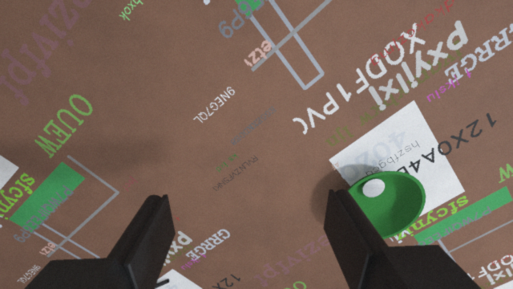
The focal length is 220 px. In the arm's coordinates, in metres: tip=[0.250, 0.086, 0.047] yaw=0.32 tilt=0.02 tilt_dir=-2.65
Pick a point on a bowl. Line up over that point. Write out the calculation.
Bowl: at (391, 201)
Spot straight below the gripper: (250, 138)
Error right in the picture ≈ 0.139 m
Error up in the picture ≈ -0.067 m
Picture right, in the arm's axes = (cos(yaw), sin(yaw)) = (cos(0.32), sin(0.32)) = (0.949, 0.315)
Picture up, in the arm's axes = (-sin(yaw), cos(yaw)) = (-0.315, 0.949)
Move = error right × picture right + error up × picture up = 0.139 × (0.949, 0.315) + (-0.067) × (-0.315, 0.949) = (0.153, -0.020) m
New position = tip + move = (0.250, 0.086) + (0.153, -0.020) = (0.403, 0.066) m
Distance to move = √(0.153² + (-0.020)²) = 0.154 m
Lined up to begin with (within 0.02 m)? 0.154 ≥ 0.02, so no
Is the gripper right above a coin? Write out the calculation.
Coin: at (373, 187)
Spot straight below the gripper: (250, 138)
Error right in the picture ≈ 0.114 m
Error up in the picture ≈ -0.047 m
Picture right, in the arm's axes = (cos(yaw), sin(yaw)) = (cos(0.32), sin(0.32)) = (0.949, 0.315)
Picture up, in the arm's axes = (-sin(yaw), cos(yaw)) = (-0.315, 0.949)
Move = error right × picture right + error up × picture up = 0.114 × (0.949, 0.315) + (-0.047) × (-0.315, 0.949) = (0.123, -0.009) m
New position = tip + move = (0.250, 0.086) + (0.123, -0.009) = (0.373, 0.077) m
Distance to move = √(0.123² + (-0.009)²) = 0.123 m
Lined up (within 0.02 m)? 0.123 ≥ 0.02, so no
